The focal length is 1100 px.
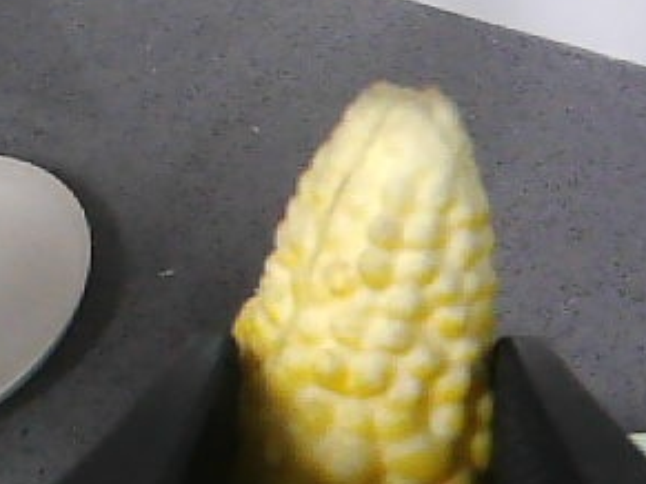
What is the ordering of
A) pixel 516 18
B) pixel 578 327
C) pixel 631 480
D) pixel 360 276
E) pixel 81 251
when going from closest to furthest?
pixel 631 480, pixel 360 276, pixel 578 327, pixel 81 251, pixel 516 18

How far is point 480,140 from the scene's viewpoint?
2.188 feet

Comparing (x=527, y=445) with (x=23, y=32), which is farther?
(x=23, y=32)

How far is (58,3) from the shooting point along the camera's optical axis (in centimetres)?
80.8

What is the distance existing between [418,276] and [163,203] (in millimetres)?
575

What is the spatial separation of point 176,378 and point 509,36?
2.120ft

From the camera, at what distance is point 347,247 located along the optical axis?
0.107 m

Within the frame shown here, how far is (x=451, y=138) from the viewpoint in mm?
109

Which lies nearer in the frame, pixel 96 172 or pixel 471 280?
pixel 471 280

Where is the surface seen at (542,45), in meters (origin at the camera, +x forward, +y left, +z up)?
(0.710, -0.146, 0.130)

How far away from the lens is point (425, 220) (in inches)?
4.14

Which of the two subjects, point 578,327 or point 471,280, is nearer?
point 471,280

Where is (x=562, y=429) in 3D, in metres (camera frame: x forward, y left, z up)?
(0.092, -0.020, -0.016)

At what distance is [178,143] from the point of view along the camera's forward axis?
0.700m

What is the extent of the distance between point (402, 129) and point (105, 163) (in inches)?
24.01

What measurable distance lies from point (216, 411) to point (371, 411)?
15 millimetres

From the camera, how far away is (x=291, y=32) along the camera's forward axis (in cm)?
75.0

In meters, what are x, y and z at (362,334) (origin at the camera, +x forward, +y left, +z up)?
(0.105, -0.004, -0.009)

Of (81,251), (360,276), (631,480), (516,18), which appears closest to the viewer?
(631,480)

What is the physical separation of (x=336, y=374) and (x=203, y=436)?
0.016 meters

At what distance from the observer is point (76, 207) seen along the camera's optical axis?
651mm

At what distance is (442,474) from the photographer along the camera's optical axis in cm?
8.9
